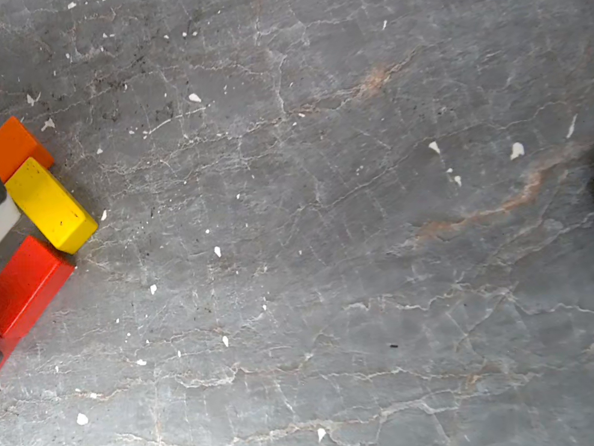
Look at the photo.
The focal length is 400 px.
Straight-line distance, the spot at pixel <392, 95> to the spot at pixel <258, 207>?
(A) 4.4 in
(B) 2.5 in
(C) 1.4 in
=> A
How much distance separates the camera from the spot at pixel <392, 95>?
(A) 25.3 in
(B) 12.3 in
=> B
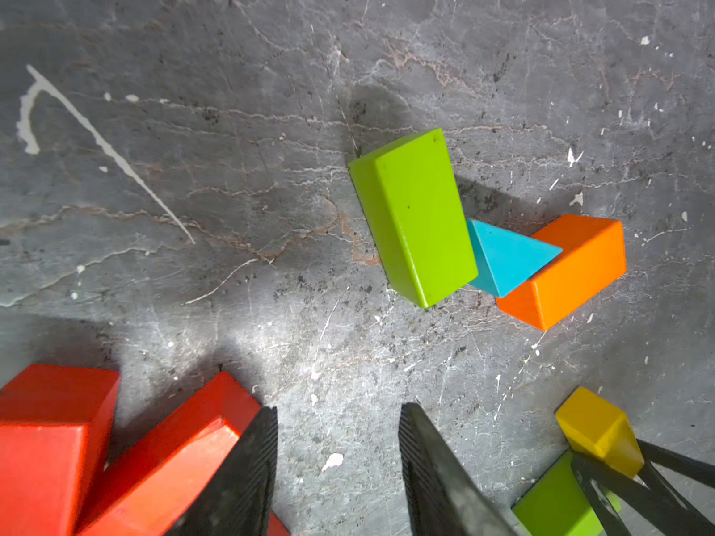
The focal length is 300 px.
Straight-line distance, the spot at pixel <81, 137> to the spot at pixel <62, 329>?
(A) 1.3 in
(B) 2.6 in
(C) 0.3 in
(D) 0.7 in
=> B
How much distance separates the camera from the spot at pixel <284, 426>?
(A) 10.6 in
(B) 5.8 in
(C) 3.1 in
=> B
